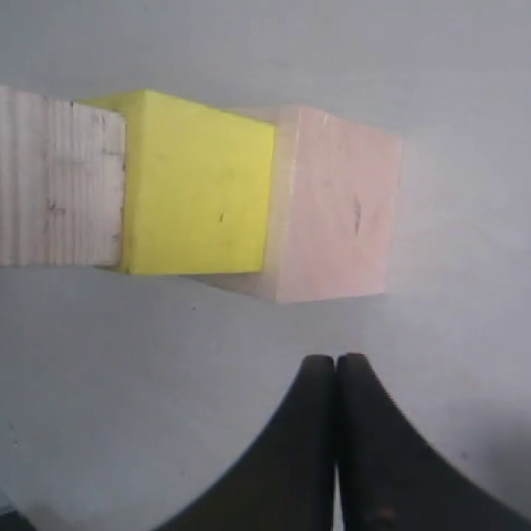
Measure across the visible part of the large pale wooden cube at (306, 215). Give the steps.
Actual span ~ 8.1 cm
Opposite edges: (287, 302), (329, 114)
Span in the image = sqrt((329 - 287)**2 + (302 - 114)**2) = 193 px
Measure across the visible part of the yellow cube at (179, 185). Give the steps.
Actual span ~ 6.0 cm
Opposite edges: (179, 99), (179, 273)
Span in the image = 273 - 99 = 174 px
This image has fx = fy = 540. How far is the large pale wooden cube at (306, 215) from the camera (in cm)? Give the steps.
Depth = focal length * actual span / span in the image = 540 * 8.1 / 193 = 22.7 cm
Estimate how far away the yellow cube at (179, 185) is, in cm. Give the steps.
Depth = focal length * actual span / span in the image = 540 * 6.0 / 174 = 18.6 cm
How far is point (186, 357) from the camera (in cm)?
38.9
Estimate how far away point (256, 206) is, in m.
0.218
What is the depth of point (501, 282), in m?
0.246
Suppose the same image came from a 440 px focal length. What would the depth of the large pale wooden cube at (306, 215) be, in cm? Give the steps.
Depth = focal length * actual span / span in the image = 440 * 8.1 / 193 = 18.5 cm
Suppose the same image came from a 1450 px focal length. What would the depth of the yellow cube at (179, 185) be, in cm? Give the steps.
Depth = focal length * actual span / span in the image = 1450 * 6.0 / 174 = 50.0 cm
